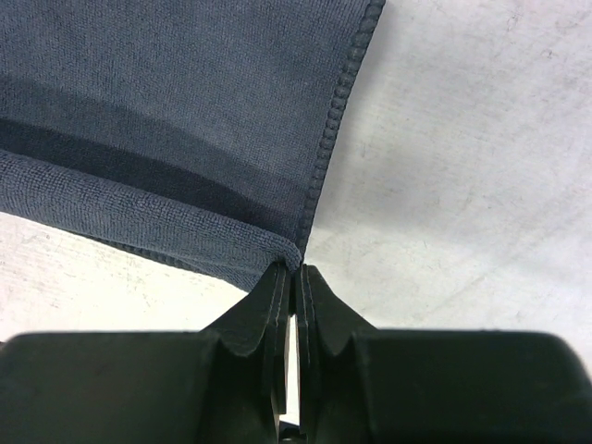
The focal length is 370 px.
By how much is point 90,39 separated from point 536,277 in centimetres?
24.9

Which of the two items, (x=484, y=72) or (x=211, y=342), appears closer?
(x=211, y=342)

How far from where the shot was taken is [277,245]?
5.66 inches

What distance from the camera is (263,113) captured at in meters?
0.164

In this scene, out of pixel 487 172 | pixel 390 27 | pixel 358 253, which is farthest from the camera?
pixel 358 253

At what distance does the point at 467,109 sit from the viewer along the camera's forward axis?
0.156 meters

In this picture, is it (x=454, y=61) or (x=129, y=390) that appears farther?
(x=454, y=61)

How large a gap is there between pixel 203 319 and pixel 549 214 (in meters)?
0.209

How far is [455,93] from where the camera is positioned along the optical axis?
15.4 centimetres

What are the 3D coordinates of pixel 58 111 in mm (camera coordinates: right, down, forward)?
(-110, -51, 169)

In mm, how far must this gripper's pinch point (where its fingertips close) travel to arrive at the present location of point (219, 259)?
29

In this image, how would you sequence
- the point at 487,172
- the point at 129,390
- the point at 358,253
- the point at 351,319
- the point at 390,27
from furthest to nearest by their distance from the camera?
the point at 358,253, the point at 487,172, the point at 390,27, the point at 351,319, the point at 129,390

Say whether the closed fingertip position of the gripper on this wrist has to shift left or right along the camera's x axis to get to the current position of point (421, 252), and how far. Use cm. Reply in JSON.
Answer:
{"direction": "right", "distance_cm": 7.2}

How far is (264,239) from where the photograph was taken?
0.472 feet

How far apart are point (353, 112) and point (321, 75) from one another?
0.022 m

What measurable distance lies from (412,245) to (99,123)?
0.168 m

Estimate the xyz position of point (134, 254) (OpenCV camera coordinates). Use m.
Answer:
(-0.088, 0.019, 0.201)

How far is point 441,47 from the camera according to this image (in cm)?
14.5

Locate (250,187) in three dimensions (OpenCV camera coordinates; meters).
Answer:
(-0.021, -0.016, 0.178)

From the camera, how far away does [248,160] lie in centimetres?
17.4

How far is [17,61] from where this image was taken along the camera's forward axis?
0.522 ft

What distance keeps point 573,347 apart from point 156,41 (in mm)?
285

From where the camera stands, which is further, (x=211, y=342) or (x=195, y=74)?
(x=195, y=74)

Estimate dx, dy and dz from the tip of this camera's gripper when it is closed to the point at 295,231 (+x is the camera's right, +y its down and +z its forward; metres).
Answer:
(0.004, -0.013, 0.034)

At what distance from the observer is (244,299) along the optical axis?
99mm

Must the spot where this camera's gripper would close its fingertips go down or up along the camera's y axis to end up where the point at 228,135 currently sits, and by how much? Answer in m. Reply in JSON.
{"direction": "up", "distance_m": 0.058}

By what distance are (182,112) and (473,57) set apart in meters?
0.126
